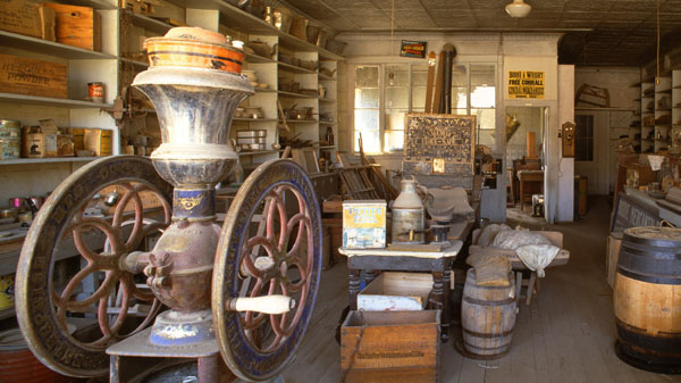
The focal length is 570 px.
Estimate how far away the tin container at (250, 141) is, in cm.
698.4
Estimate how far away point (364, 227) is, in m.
3.77
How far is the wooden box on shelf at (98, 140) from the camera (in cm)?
429.3
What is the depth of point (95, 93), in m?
4.31
